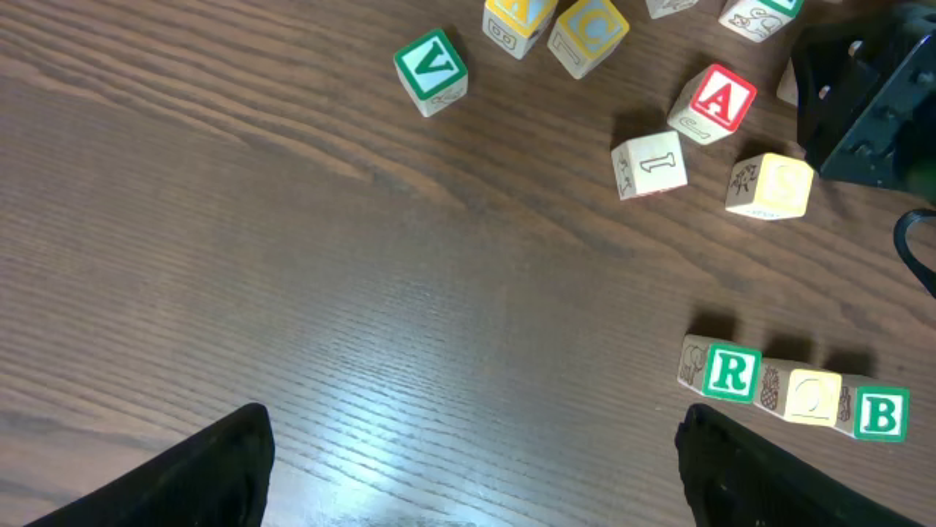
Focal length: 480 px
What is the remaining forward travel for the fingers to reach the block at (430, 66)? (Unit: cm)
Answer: 20.2 centimeters ahead.
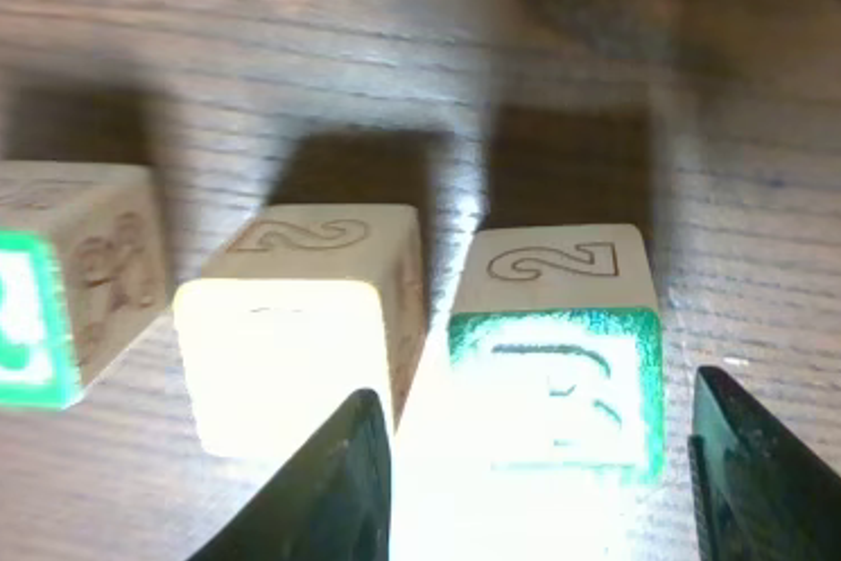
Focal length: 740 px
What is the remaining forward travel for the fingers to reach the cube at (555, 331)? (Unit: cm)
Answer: 0.9 centimeters ahead.
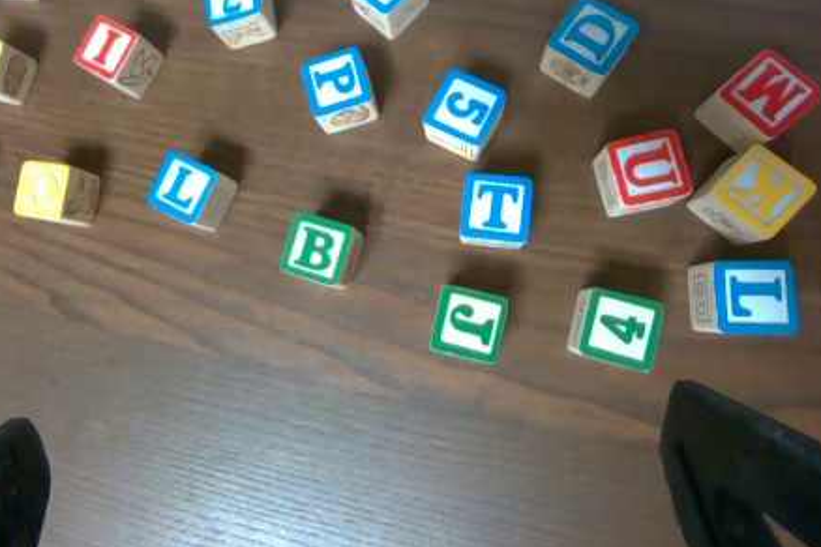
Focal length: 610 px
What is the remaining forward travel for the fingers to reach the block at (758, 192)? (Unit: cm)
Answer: 16.8 centimeters ahead.
